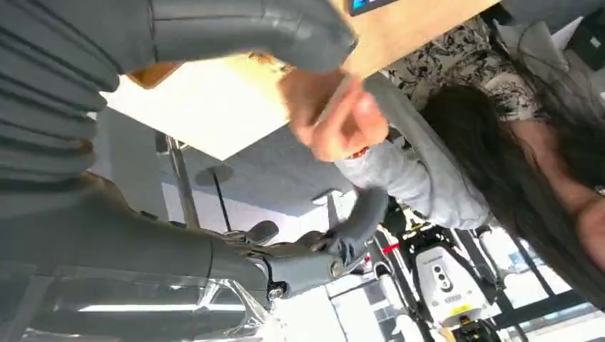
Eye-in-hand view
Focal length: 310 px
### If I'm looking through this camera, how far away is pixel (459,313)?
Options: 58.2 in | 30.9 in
58.2 in

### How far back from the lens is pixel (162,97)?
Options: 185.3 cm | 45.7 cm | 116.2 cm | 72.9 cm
45.7 cm

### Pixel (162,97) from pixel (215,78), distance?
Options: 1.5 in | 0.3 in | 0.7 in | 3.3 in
3.3 in

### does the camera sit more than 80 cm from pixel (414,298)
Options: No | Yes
Yes

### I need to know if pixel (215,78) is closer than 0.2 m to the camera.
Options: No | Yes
No

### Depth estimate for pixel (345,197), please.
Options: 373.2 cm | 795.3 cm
373.2 cm

